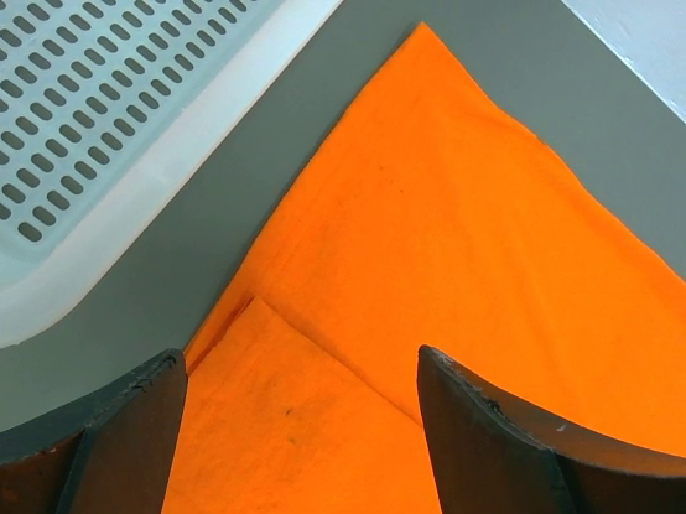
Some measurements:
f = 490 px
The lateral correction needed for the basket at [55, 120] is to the left.
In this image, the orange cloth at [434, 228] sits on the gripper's right.
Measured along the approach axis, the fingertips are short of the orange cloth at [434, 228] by 14 centimetres.
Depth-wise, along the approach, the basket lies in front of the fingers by 13 centimetres.
